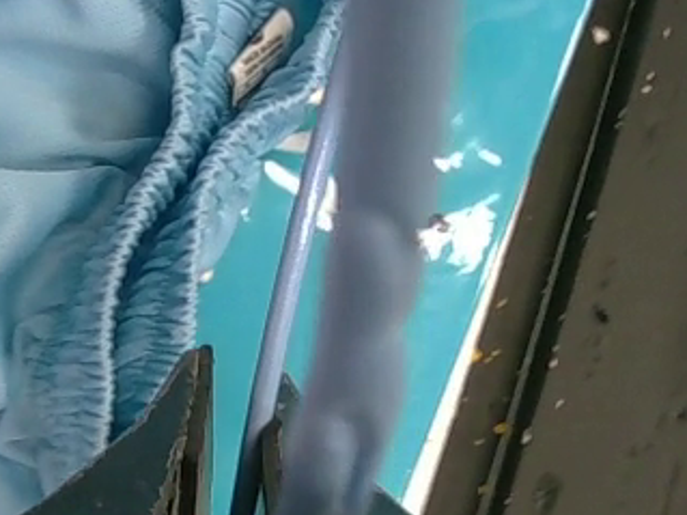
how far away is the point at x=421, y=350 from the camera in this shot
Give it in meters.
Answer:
0.296 meters
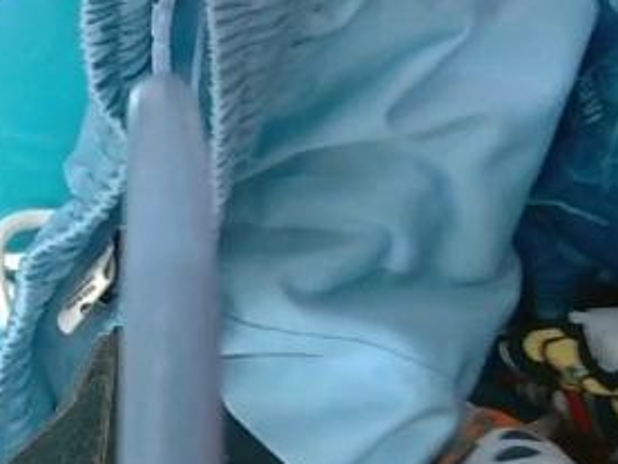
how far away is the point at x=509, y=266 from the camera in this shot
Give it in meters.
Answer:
0.324 meters
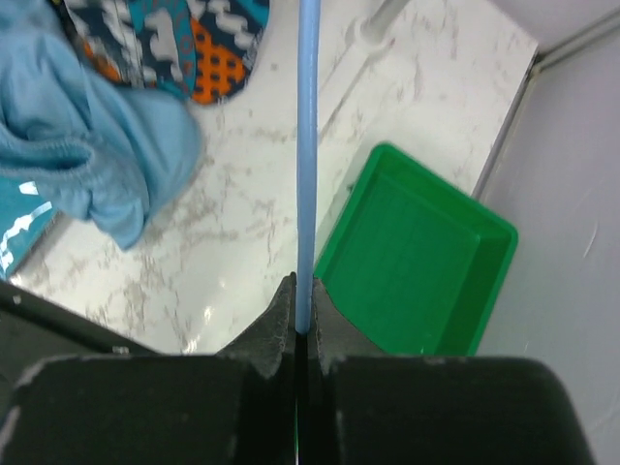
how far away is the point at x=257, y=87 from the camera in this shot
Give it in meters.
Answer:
0.493 meters
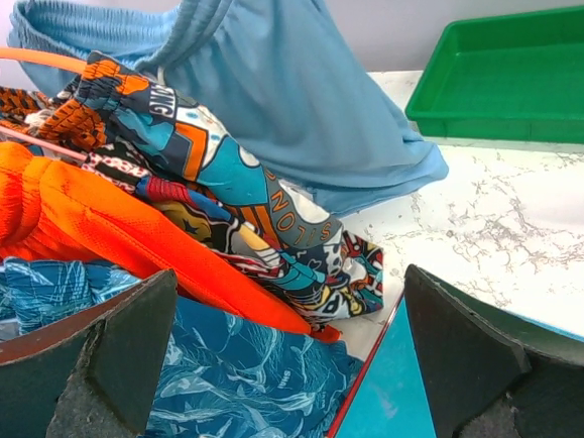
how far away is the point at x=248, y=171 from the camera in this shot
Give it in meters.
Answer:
0.320 meters
